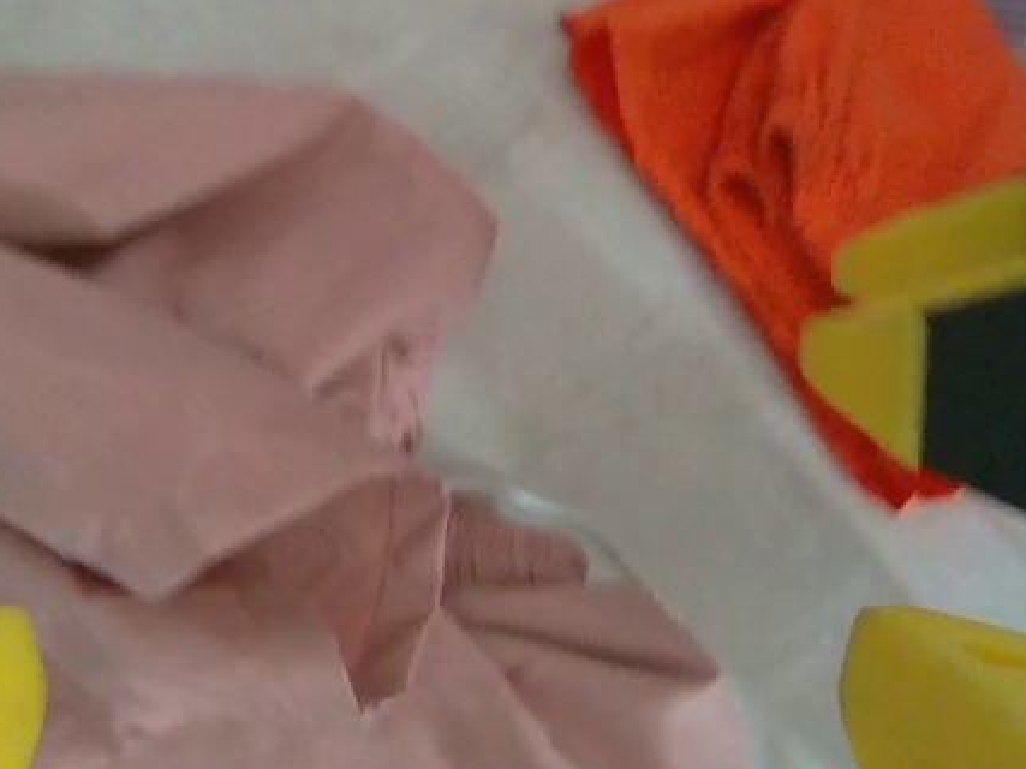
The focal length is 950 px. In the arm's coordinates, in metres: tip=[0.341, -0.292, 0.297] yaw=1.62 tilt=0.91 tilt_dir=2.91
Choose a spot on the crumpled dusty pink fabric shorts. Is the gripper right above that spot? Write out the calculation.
Crumpled dusty pink fabric shorts: at (111, 347)
Going straight down, the gripper lands at: (203, 689)
Gap right in the picture ≈ -0.035 m
Gap up in the picture ≈ 0.088 m
Picture right, in the arm's axes = (cos(yaw), sin(yaw)) = (cos(1.62), sin(1.62)) = (-0.049, 0.999)
Picture up, in the arm's axes = (-sin(yaw), cos(yaw)) = (-0.999, -0.049)
Move = gap right · picture right + gap up · picture up = -0.035 · (-0.049, 0.999) + 0.088 · (-0.999, -0.049) = (-0.086, -0.039) m
Target = tip + move = (0.341, -0.292) + (-0.086, -0.039) = (0.255, -0.331) m
Distance to move = √((-0.086)² + (-0.039)²) = 0.094 m
Lined up (within 0.02 m)? 0.094 ≥ 0.02, so no
